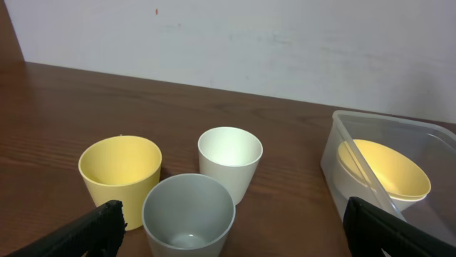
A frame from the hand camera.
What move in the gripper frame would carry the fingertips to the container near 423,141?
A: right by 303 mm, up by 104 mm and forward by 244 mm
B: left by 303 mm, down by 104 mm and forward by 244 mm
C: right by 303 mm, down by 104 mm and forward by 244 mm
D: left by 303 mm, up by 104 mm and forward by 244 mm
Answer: C: right by 303 mm, down by 104 mm and forward by 244 mm
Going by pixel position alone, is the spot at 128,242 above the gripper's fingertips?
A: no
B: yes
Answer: A: no
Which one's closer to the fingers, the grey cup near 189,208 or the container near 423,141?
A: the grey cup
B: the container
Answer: A: the grey cup
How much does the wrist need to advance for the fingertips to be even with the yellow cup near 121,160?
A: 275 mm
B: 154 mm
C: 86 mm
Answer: B: 154 mm
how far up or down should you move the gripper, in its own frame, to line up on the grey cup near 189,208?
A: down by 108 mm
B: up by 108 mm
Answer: A: down by 108 mm
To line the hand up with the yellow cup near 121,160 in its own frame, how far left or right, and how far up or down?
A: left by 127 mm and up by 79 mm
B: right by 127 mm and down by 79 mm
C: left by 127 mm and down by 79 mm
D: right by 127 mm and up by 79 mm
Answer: C: left by 127 mm and down by 79 mm
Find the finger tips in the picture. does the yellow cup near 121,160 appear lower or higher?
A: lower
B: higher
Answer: B: higher
